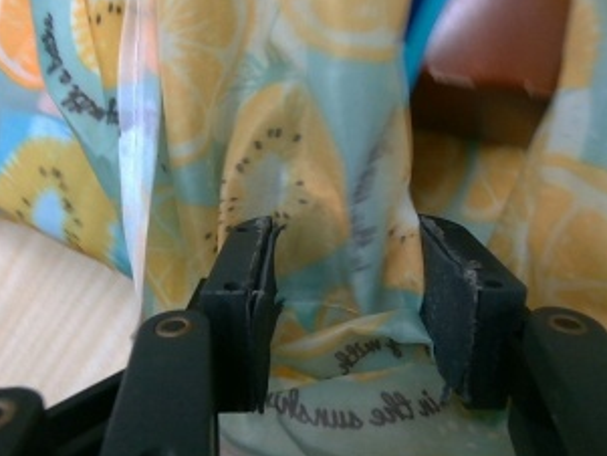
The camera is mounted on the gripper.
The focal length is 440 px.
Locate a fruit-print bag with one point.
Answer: (307, 132)
